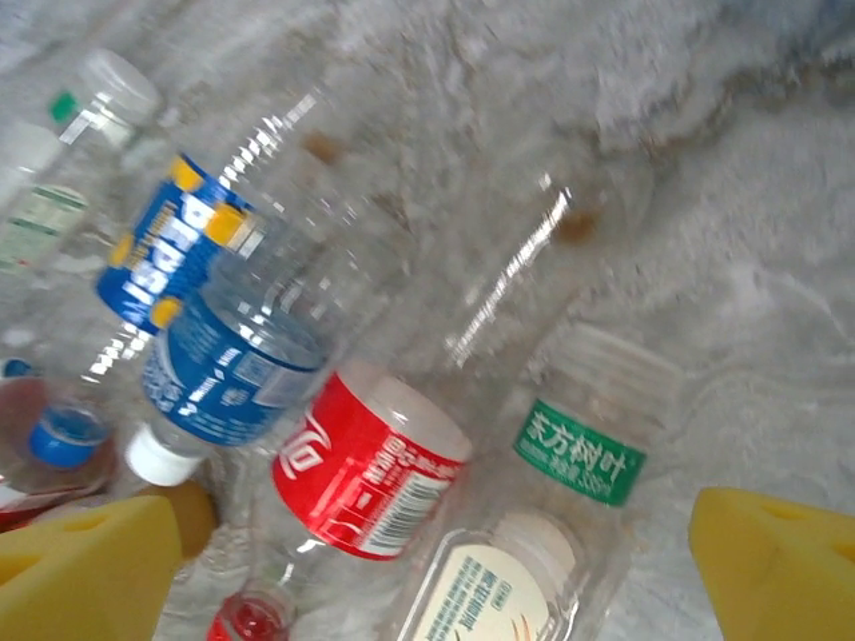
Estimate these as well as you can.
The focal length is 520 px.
right or left: where does the blue-labelled bottle at pixel [257, 339] have to go to get to the blue cap at pixel [67, 437]?
Answer:
left
which way does the blue cap at pixel [67, 437] move in the image to get to the blue-labelled bottle at pixel [257, 339], up or down?
Answer:
up
